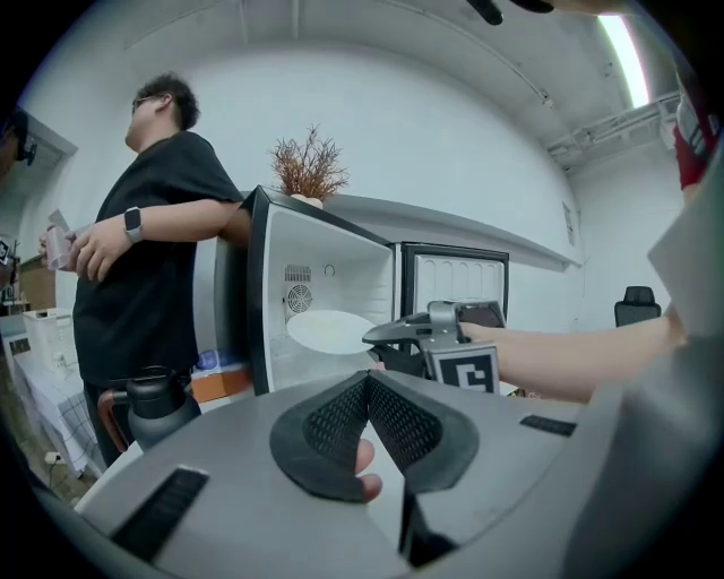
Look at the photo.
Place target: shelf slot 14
Range to the spot at pixel <410, 366>? Report lengths in cm. Roughly is fine. Answer: 18 centimeters.
Camera-to-spot at pixel <345, 299> range? Report lengths in cm. Roughly is fine. Answer: 61 centimeters.
What's the distance to the dried plant at <308, 167> from the camera position? Report lengths in cm. Roughly is fine. Answer: 36 centimeters.
Find the distance between the spot at pixel <230, 368> and the camera. Report lengths in cm. Roughly is fine. Answer: 30 centimeters.
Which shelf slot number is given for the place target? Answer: Slot 14
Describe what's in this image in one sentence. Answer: A wide-angle gripper camera view of a room where a gripper holds a white plate-like disc at an open fridge, with a person standing to the left.
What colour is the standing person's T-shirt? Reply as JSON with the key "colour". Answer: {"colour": "black"}
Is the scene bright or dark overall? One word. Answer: Bright
